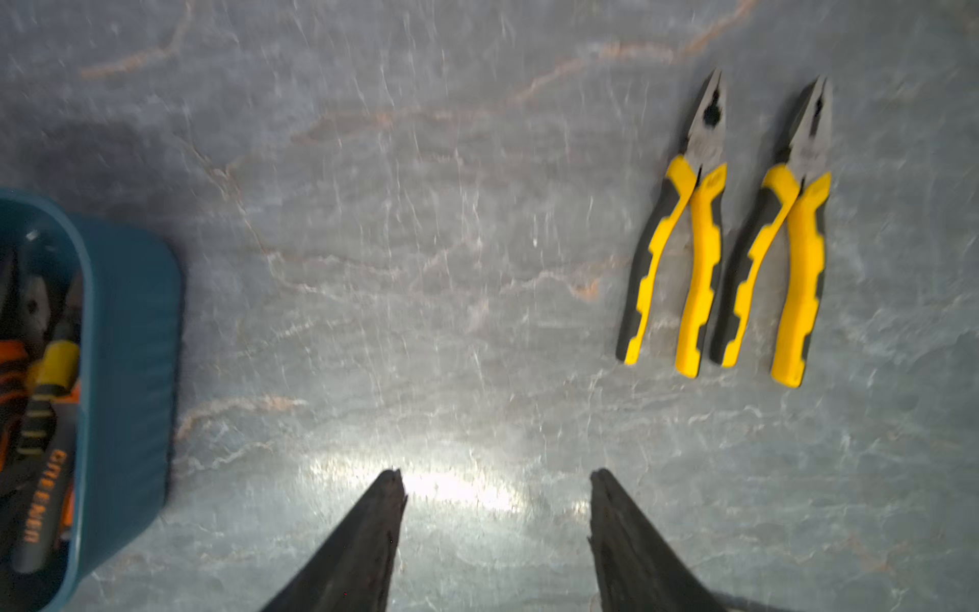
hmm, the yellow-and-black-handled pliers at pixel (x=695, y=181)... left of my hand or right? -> right
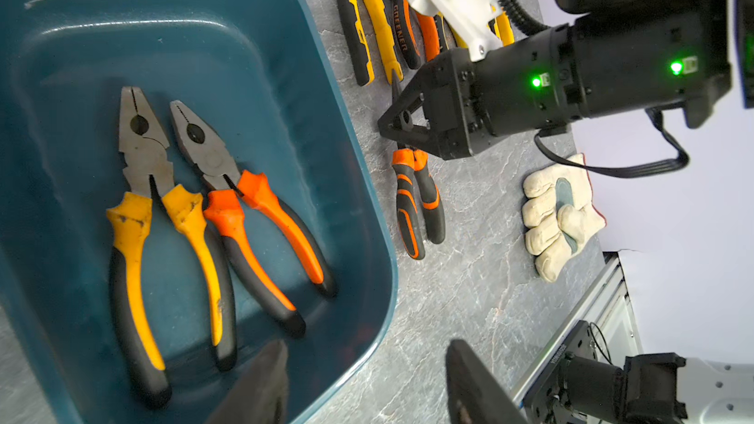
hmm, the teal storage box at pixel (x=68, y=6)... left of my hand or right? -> left
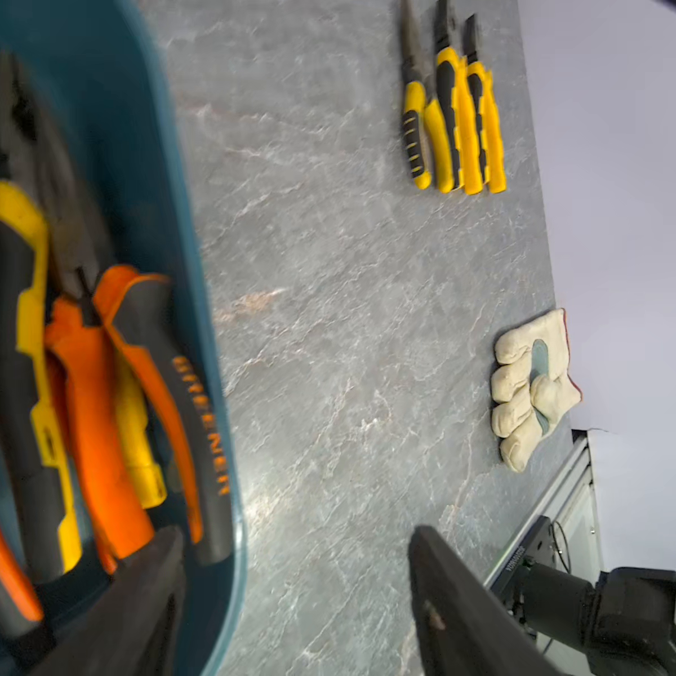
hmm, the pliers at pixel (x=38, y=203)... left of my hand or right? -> left
